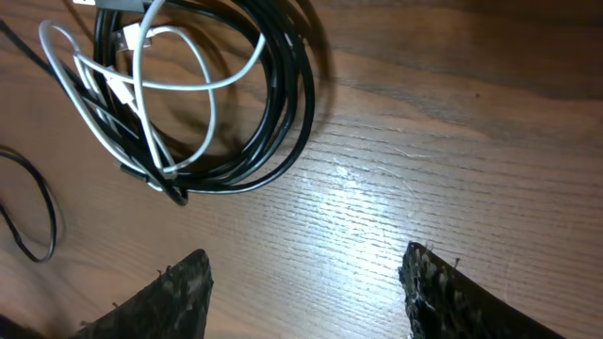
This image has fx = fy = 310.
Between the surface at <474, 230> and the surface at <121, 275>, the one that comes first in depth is the surface at <474, 230>.
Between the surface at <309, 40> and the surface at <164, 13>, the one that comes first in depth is the surface at <309, 40>.
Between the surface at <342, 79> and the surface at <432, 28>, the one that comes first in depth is the surface at <432, 28>.
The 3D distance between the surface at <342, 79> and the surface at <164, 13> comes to 112mm.
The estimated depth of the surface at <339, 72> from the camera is 149mm.
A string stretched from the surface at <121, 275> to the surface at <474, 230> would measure 304mm.
